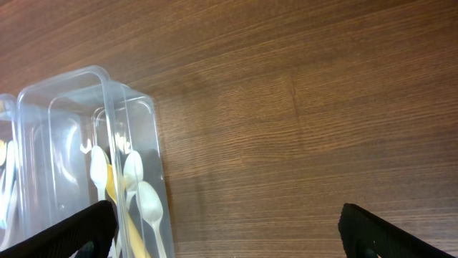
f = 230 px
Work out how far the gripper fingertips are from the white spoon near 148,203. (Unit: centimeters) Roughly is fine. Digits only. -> 24
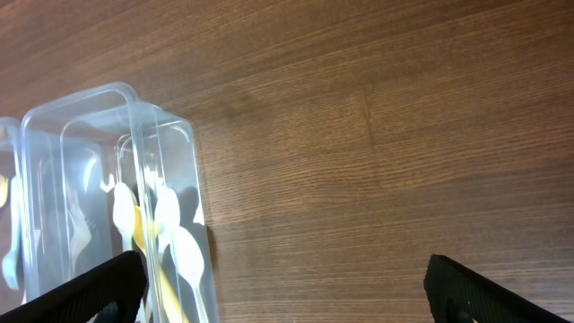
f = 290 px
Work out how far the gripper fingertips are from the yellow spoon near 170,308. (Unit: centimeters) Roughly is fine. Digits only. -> 28
